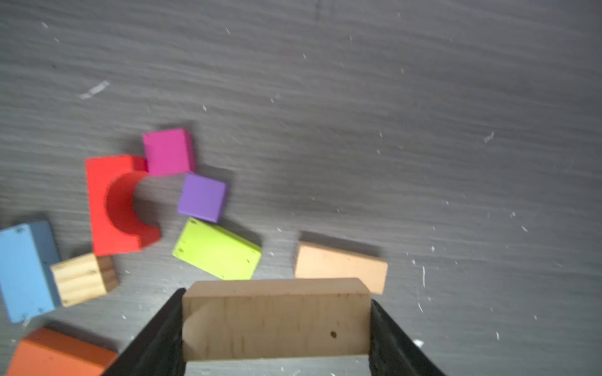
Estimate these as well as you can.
Prompt: Depth of the held tan plank at (276, 325) from the viewer, in cm? Number only.
Response: 8.2

Prompt: Depth of the spot at (278, 294) from the viewer, in cm? Number only.
Response: 8.3

Prompt: Depth of the spot at (145, 239) from the viewer, in cm? Number only.
Response: 14.7

Prompt: Depth of the spot at (367, 85) from the viewer, in cm? Number only.
Response: 18.6

Prompt: Depth of the spot at (444, 315) from the viewer, in cm? Number only.
Response: 19.4

Prompt: Depth of the spot at (109, 189) from the viewer, in cm? Number only.
Response: 13.9

